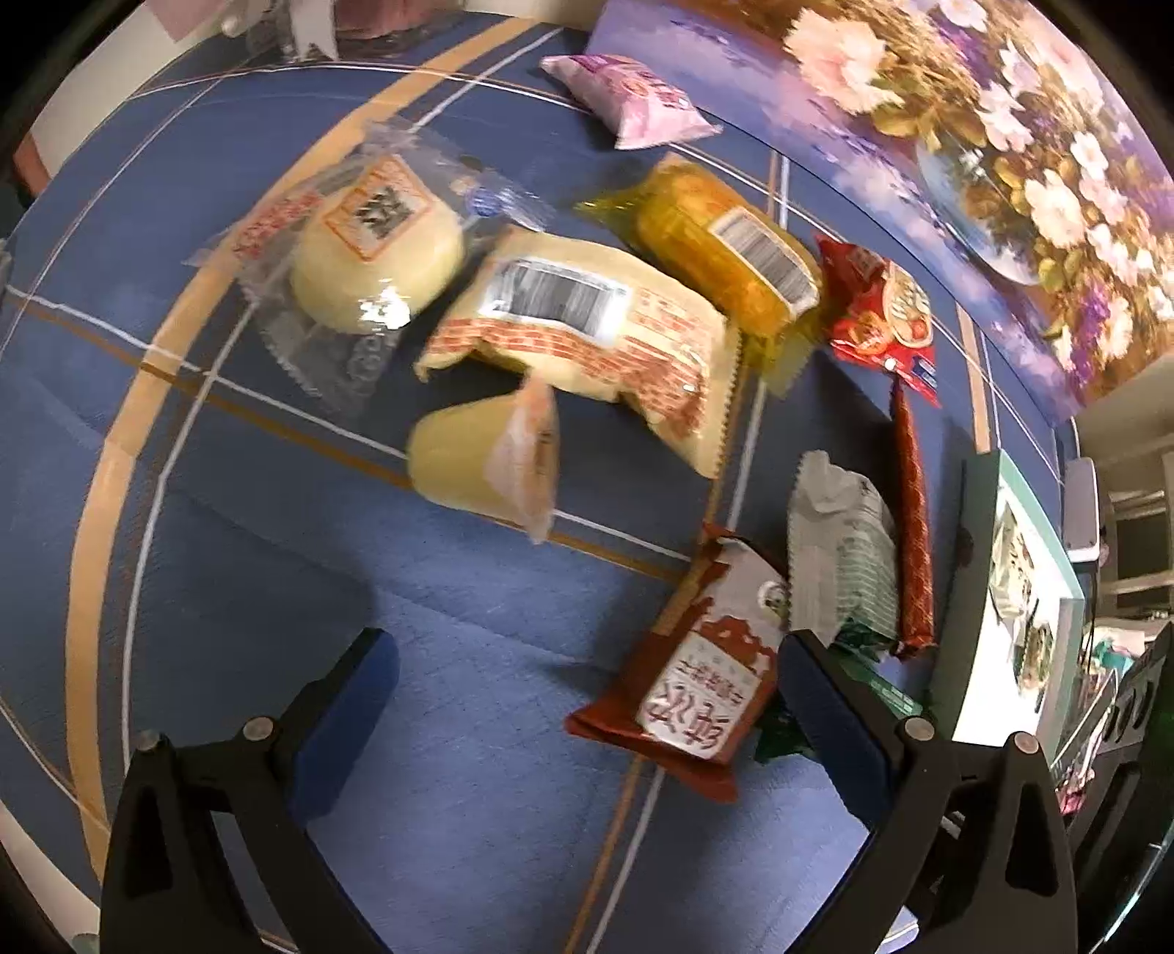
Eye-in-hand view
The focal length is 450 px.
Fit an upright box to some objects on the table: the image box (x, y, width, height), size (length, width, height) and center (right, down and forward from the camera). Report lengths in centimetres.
1. beige snack package: [407, 374, 151, 169], [4.3, 3.8, 4.3], [-2.7, -0.7, 12.0] cm
2. beige snack package: [290, 156, 176, 178], [4.8, 4.7, 4.9], [-6.5, -6.6, 12.1] cm
3. beige snack package: [415, 228, 325, 251], [9.2, 4.8, 4.3], [0.2, -3.8, 13.5] cm

